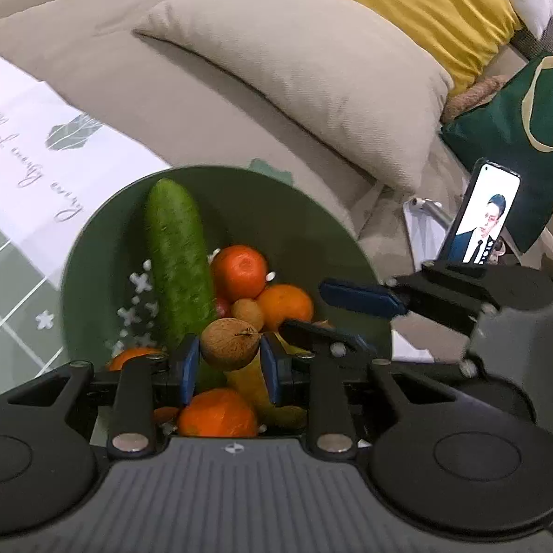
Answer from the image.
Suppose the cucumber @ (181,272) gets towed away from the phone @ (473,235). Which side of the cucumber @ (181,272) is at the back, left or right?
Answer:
Right.
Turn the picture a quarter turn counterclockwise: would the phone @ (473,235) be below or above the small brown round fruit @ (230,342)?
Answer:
Above.
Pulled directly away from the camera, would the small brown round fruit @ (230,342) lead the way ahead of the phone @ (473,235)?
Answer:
No.
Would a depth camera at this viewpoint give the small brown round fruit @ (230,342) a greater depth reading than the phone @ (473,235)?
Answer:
No.
